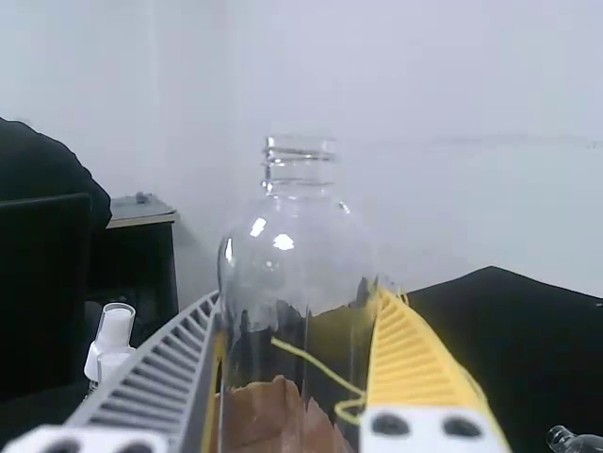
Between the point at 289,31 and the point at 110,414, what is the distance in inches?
43.89

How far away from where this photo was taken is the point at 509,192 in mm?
672

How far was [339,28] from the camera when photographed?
929 mm

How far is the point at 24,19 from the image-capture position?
1.538 metres

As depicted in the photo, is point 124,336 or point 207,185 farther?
point 207,185

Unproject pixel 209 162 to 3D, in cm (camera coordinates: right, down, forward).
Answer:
(-28.6, -20.3, 150.7)

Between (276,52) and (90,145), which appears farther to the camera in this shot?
(90,145)

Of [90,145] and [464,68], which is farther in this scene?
[90,145]

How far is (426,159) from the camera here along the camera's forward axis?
0.793 metres

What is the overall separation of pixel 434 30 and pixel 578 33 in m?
0.236

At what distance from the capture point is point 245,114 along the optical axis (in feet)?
4.281

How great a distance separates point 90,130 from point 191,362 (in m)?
1.760

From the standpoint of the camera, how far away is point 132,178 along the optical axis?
1702 mm

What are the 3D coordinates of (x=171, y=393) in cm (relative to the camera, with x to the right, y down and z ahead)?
(-2.4, 3.5, 8.7)

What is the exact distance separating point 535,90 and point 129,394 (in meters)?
0.694

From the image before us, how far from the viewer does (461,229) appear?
0.751 m

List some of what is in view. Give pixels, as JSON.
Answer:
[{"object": "bottle", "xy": [297, 274]}]

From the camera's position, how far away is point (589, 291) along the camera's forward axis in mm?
587
